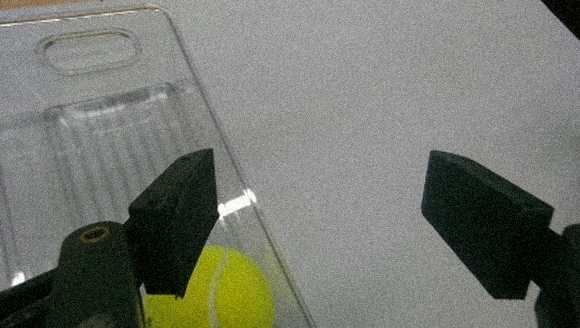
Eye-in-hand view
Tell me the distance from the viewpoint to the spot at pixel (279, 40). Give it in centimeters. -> 29.7
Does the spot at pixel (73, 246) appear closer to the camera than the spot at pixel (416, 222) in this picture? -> Yep
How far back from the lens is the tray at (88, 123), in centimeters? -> 21.7
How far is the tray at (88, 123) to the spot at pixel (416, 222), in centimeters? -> 27.1
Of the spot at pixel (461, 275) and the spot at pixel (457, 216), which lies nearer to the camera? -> spot at pixel (457, 216)
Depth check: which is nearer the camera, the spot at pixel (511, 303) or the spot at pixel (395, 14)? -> spot at pixel (511, 303)
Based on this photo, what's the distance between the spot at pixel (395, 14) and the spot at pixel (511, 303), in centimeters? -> 32.6
